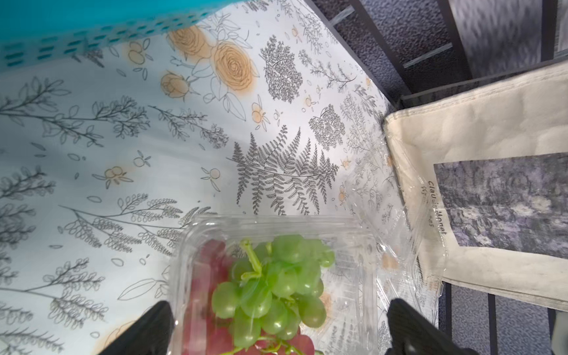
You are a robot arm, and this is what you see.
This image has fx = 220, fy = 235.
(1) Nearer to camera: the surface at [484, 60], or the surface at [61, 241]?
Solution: The surface at [61, 241]
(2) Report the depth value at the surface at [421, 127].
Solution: 375 mm
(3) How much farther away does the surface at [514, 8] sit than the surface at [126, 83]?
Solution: 166 mm
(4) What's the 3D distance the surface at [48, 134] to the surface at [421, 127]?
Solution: 439 mm
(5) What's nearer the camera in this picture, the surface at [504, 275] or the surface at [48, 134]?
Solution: The surface at [48, 134]
